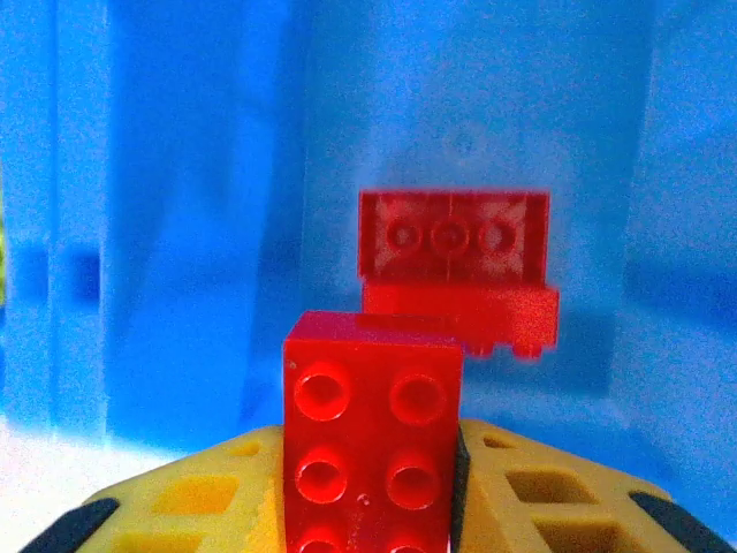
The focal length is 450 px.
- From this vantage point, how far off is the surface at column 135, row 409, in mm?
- 98 millimeters
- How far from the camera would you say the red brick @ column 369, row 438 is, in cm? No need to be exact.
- 8 centimeters
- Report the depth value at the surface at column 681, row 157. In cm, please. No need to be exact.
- 14 centimeters
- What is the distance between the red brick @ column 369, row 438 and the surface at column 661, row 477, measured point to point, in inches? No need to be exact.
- 4 inches
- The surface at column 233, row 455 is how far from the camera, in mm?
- 76 millimeters
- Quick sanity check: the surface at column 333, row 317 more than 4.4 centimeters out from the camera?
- yes
